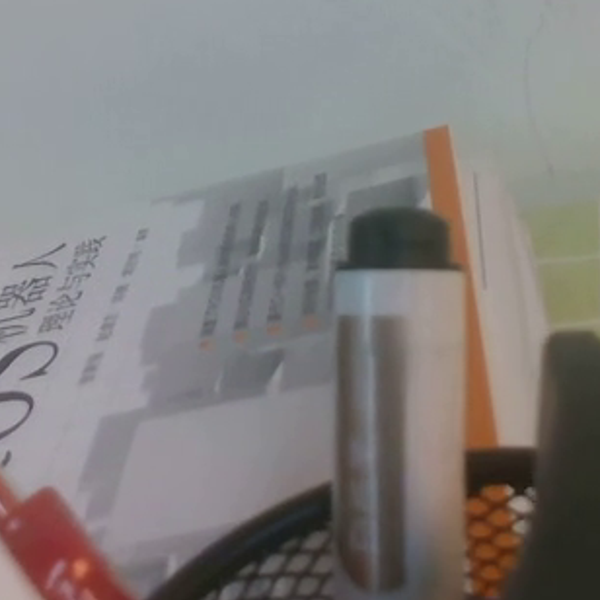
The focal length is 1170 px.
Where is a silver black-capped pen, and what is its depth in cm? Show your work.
Pixel: (398, 384)
Opposite edges: (334, 433), (464, 433)
Apparent size = 464 - 334 = 130 px
True size ≈ 1.7 cm
Distance = focal length × true size / apparent size = 1170 × 1.7 / 130 = 15.3 cm
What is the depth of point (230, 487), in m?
0.231
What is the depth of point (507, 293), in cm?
30.2
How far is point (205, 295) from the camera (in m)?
0.305
